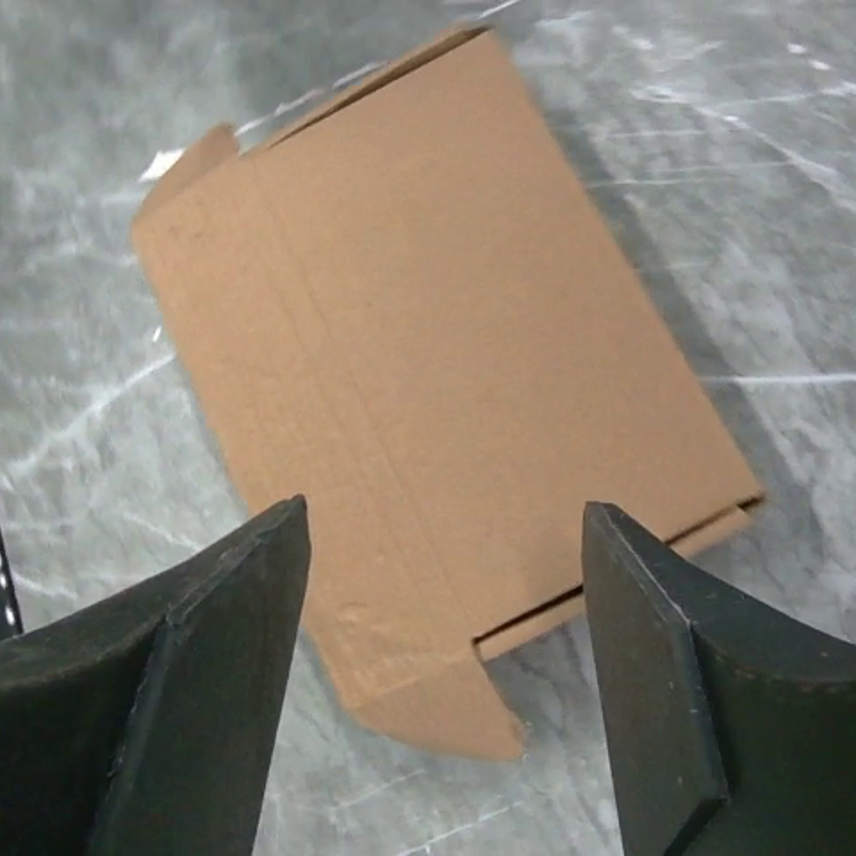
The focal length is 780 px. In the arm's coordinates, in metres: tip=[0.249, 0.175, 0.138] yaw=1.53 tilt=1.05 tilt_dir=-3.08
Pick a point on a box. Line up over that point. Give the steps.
Box: at (443, 378)
Going straight down, the gripper lands at: (506, 534)
Error right in the image ≈ -0.019 m
Error up in the image ≈ 0.046 m
Image right, in the arm's axes = (cos(yaw), sin(yaw)) = (cos(1.53), sin(1.53)) = (0.041, 0.999)
Image up, in the arm's axes = (-sin(yaw), cos(yaw)) = (-0.999, 0.041)
Move = error right × image right + error up × image up = -0.019 × (0.041, 0.999) + 0.046 × (-0.999, 0.041) = (-0.047, -0.017) m
Target = tip + move = (0.249, 0.175) + (-0.047, -0.017) = (0.202, 0.158) m
Length of the move = √((-0.047)² + (-0.017)²) = 0.050 m
Already lined up (within 0.02 m)? 0.050 ≥ 0.02, so no
